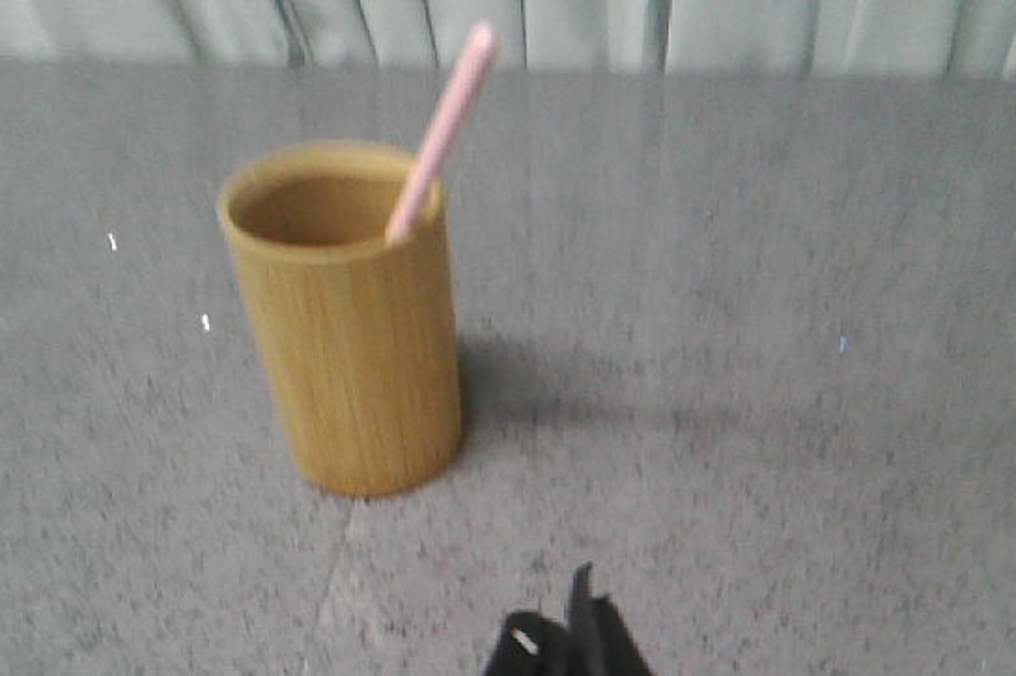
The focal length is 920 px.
Operator: wondering how long the tan bamboo holder is
No need to be exact. Reply in plain English.
Robot: Maybe 6 inches.
Operator: To pick up the tan bamboo holder, how wide is it across? No need to be exact. Reply in plain English.
Robot: About 3 inches.
Operator: Tell me which of the tan bamboo holder and the pale-pink chopstick sits nearer to the lens. Reply in plain English.
Robot: It's the pale-pink chopstick.
